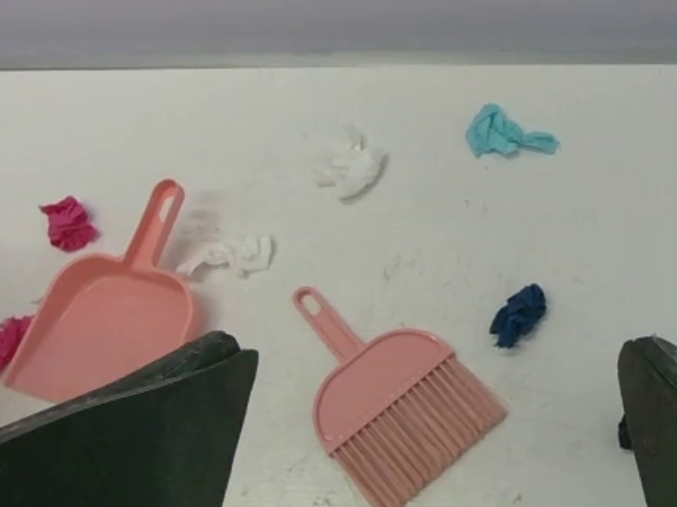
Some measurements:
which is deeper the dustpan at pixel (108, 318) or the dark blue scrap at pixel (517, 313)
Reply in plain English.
Of the pair the dustpan at pixel (108, 318) and the dark blue scrap at pixel (517, 313), the one farther out is the dustpan.
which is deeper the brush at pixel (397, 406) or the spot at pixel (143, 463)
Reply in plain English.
Of the pair the brush at pixel (397, 406) and the spot at pixel (143, 463), the one farther out is the brush at pixel (397, 406).
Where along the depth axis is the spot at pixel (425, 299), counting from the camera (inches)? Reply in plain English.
Along the camera's viewing axis, the spot at pixel (425, 299) is 22.0 in out.
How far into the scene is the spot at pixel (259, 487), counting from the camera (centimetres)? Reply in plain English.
The spot at pixel (259, 487) lies at roughly 51.4 cm from the camera.
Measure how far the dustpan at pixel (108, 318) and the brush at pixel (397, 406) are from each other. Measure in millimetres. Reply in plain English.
The real-world distance between the dustpan at pixel (108, 318) and the brush at pixel (397, 406) is approximately 267 mm.
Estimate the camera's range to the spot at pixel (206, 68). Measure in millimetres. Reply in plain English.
The camera is separated from the spot at pixel (206, 68) by 763 mm.
